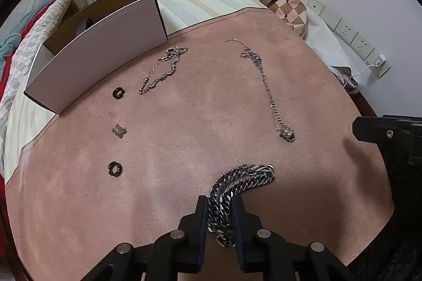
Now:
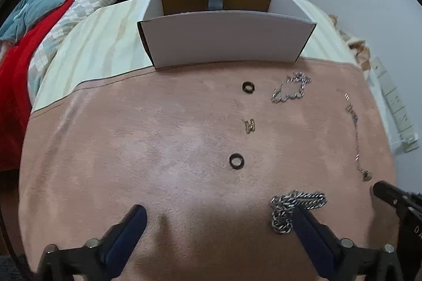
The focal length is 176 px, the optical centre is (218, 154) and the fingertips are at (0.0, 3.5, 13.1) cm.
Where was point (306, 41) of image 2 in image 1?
[160, 15]
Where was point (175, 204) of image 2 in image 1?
[88, 223]
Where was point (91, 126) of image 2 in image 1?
[34, 180]
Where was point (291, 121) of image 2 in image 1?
[164, 104]
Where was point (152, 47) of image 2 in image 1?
[44, 102]
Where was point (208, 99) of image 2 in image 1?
[91, 122]
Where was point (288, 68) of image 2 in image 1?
[160, 50]
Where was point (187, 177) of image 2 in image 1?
[88, 197]
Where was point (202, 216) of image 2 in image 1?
[105, 228]
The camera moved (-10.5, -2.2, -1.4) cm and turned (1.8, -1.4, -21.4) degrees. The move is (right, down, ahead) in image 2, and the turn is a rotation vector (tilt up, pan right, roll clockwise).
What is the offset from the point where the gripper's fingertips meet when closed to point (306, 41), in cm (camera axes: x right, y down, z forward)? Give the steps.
Match in image 1: (160, 15)
Lens distortion: too large to triangulate
Depth by eye ≈ 15.7 cm
Right of the camera ≈ 10.3 cm
Down from the camera ≈ -13.3 cm
Offset = (right, down, depth) - fingertips = (10.3, -13.3, 15.7) - (0.0, 3.5, 13.1) = (10.3, -16.8, 2.6) cm
Between the fingers? no
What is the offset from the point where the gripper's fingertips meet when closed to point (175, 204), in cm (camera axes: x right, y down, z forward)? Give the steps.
Match in image 1: (88, 223)
Lens distortion: too large to triangulate
Depth by eye ≈ 14.4 cm
Right of the camera ≈ -3.7 cm
Down from the camera ≈ 4.3 cm
Offset = (right, down, depth) - fingertips = (-3.7, 4.3, 14.4) - (0.0, 3.5, 13.1) = (-3.7, 0.8, 1.3) cm
Between the fingers? maybe
